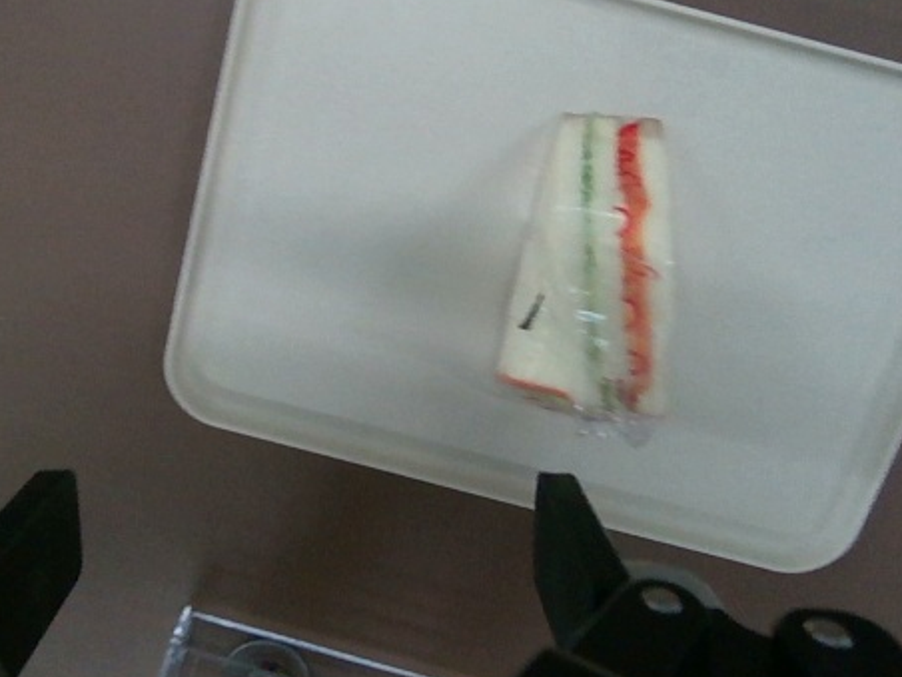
- If the end effector should aim straight at the tray @ <402, 68>, what in-plane move is needed? I need it in cm. Positive means right and up.
= [+2.9, +9.6]
- Going 10 cm along the direction the fingers point: short of the tray @ <402, 68> still? Return a boolean.
= True
